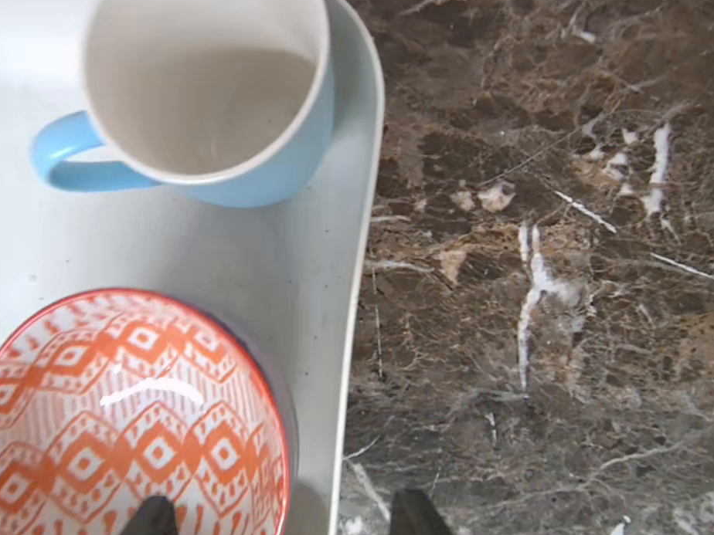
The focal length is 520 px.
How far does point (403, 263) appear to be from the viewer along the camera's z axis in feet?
0.849

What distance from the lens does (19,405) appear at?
0.613 feet

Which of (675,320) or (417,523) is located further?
(675,320)

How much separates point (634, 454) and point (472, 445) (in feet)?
0.222

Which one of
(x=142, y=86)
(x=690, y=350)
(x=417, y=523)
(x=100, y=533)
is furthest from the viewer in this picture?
(x=690, y=350)

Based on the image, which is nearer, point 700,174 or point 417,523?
point 417,523

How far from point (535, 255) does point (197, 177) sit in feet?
0.543

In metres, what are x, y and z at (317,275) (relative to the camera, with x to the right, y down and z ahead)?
(-0.022, 0.003, 0.260)

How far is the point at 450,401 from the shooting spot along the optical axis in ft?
0.844

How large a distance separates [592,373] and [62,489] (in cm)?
23.2

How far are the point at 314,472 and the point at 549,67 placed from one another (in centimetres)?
21.4

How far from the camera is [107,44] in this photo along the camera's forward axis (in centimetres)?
16.2

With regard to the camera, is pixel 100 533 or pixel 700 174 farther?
pixel 700 174

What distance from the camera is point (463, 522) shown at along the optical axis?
0.257m

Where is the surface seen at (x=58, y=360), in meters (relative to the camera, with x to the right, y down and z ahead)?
(-0.115, 0.033, 0.189)

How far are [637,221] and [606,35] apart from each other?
83 millimetres

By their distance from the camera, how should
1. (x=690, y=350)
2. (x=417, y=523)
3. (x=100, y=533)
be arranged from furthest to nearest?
(x=690, y=350) → (x=100, y=533) → (x=417, y=523)

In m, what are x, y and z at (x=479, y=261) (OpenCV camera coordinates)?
(0.056, -0.004, 0.257)

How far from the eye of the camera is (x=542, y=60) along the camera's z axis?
25.7 cm

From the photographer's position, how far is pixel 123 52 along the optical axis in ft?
0.560

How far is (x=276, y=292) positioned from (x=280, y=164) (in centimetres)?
9.9

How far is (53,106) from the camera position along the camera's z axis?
26.1 centimetres

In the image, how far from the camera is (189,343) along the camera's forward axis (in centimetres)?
19.1
